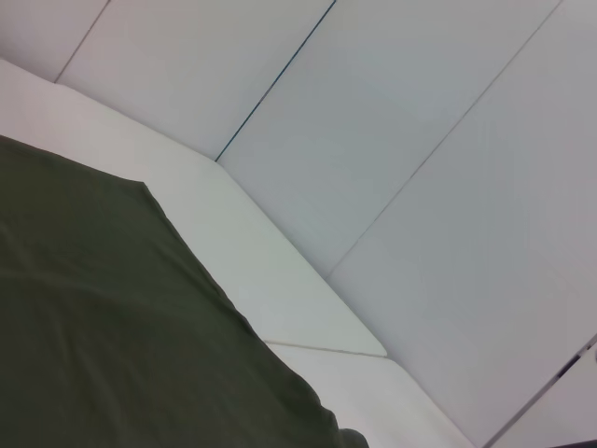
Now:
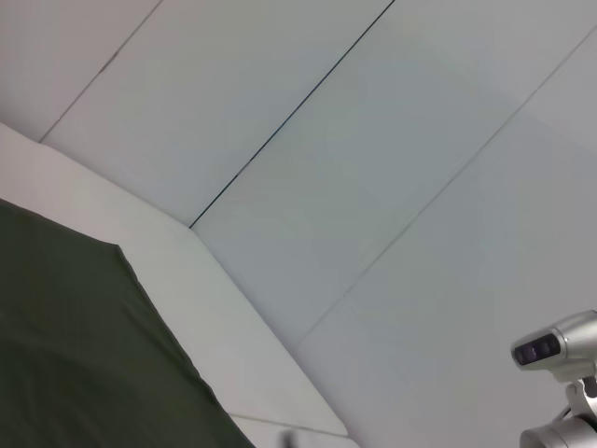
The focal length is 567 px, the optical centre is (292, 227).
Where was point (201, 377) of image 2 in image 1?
[235, 309]
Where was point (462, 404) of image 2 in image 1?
[501, 320]
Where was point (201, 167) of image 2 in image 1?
[220, 97]
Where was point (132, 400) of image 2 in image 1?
[168, 334]
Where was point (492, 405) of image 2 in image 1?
[532, 320]
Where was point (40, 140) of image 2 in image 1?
[55, 80]
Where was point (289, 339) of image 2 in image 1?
[322, 266]
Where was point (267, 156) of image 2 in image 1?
[288, 80]
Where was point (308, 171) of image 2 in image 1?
[332, 92]
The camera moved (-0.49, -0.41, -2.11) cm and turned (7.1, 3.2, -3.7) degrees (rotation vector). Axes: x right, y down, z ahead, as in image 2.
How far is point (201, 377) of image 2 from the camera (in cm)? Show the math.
Same point in image 1: (235, 309)
Lens distortion: small
With the camera's turn undone = (235, 309) rotated by (-7.1, -3.2, 3.7) degrees = (193, 378)
Disparity in x = 193 − 201 = -8 px, too small to triangulate
Depth ≈ 63.5 cm
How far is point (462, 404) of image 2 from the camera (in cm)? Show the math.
Same point in image 1: (501, 320)
Lens distortion: small
With the camera's turn undone = (501, 320) rotated by (-7.1, -3.2, 3.7) degrees = (463, 404)
Disparity in x = 463 − 462 = 1 px, too small to triangulate
Depth ≈ 86.2 cm
